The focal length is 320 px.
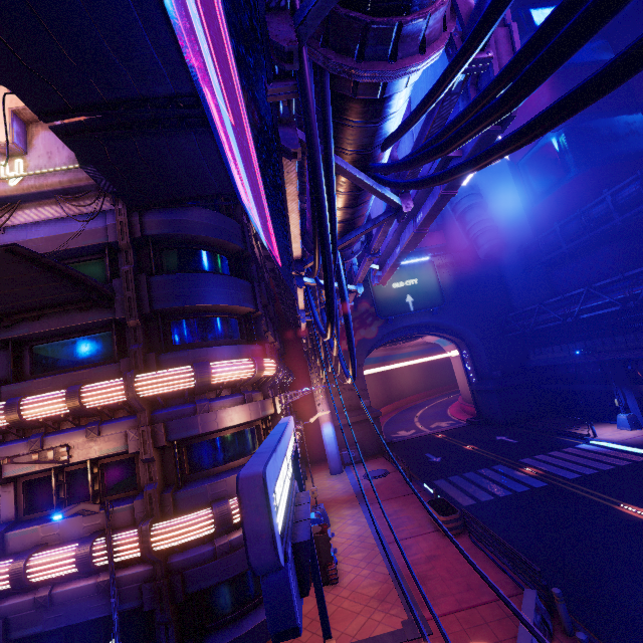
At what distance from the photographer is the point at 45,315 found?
1165cm

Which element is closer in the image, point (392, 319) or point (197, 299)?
point (197, 299)

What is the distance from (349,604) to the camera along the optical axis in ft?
38.0

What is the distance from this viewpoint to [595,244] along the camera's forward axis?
28172 millimetres

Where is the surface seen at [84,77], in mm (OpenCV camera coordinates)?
(-5390, -5550, 7324)

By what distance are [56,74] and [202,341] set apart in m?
8.54

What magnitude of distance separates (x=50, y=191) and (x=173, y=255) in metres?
4.53

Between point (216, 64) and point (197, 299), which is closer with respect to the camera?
point (216, 64)

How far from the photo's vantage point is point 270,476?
3.16 m

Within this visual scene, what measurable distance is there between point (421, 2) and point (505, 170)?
133 ft

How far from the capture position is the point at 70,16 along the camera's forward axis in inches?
244

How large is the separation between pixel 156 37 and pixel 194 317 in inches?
339

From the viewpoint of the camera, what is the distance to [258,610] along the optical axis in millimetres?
11133

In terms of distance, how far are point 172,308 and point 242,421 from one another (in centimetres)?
501

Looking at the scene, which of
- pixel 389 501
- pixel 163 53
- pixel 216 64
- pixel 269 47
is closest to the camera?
pixel 269 47

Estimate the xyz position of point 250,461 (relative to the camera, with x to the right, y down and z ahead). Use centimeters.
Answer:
(-75, 149, 341)

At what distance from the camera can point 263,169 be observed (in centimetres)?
509

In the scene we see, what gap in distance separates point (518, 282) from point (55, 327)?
3857cm

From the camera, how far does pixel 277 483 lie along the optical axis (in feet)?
12.5

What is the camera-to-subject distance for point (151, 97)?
808 cm

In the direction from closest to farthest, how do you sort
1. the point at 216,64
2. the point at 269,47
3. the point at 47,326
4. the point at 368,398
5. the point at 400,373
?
the point at 269,47
the point at 216,64
the point at 47,326
the point at 368,398
the point at 400,373

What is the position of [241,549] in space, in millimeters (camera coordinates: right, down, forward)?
(-2727, 7769, 10977)

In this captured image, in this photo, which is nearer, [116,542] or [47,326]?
[116,542]
